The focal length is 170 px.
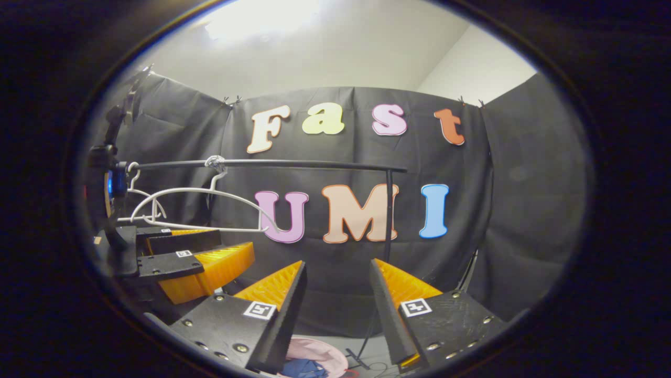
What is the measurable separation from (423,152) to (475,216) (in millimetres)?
502

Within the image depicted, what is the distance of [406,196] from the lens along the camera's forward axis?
741 millimetres

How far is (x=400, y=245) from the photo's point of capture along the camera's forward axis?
0.726 metres

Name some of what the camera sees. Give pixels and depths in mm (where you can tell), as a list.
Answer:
- bare white hanger [199, 210]
- pink laundry hamper [327, 349]
- black rail [294, 164]: 386 mm

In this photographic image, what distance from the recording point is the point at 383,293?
0.087 meters

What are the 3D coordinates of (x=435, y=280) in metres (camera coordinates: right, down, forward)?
(0.545, 0.539, 0.680)

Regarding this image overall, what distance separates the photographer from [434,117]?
763 mm

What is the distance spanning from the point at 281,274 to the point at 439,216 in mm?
810

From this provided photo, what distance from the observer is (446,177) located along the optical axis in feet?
2.356

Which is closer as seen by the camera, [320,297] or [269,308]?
[269,308]

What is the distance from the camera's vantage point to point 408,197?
73.9 centimetres

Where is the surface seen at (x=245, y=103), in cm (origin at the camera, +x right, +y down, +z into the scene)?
(-72.4, -80.9, 99.7)

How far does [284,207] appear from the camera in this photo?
2.612 feet

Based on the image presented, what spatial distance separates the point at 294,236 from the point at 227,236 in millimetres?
457

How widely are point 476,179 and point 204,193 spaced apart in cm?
160.9

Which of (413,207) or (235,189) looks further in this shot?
(235,189)

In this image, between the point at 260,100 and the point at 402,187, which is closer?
the point at 402,187

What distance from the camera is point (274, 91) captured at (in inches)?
40.07
